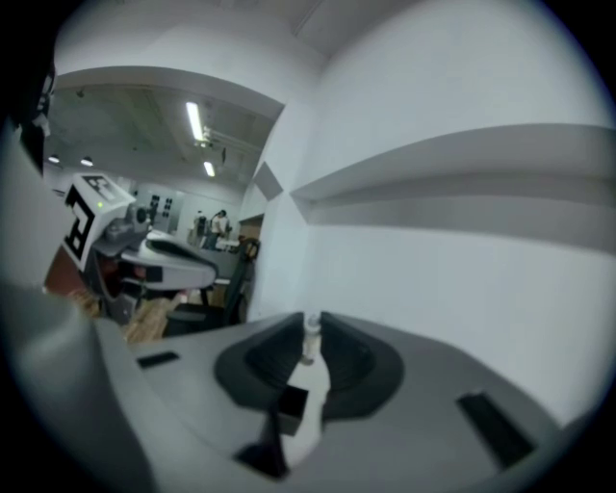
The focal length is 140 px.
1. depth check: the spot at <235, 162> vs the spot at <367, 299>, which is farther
The spot at <235, 162>
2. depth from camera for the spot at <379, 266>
Approx. 0.430 m
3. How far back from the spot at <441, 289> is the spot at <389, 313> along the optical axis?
Approx. 0.099 m
